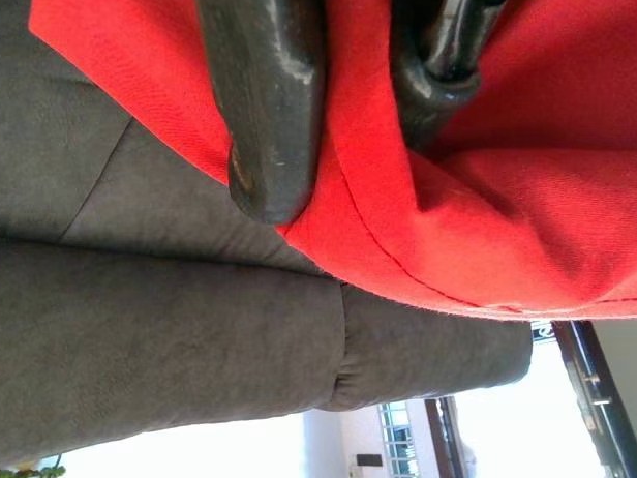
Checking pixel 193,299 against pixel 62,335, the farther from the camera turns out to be pixel 193,299.
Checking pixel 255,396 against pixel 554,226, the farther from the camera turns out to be pixel 255,396.
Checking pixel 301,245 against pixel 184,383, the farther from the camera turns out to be pixel 184,383.
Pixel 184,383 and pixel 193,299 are 0.098 metres apart.
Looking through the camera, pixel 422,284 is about 0.068 metres away.
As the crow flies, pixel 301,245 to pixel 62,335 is 0.417 metres.
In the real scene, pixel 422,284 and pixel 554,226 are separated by 0.024 metres, point to point.
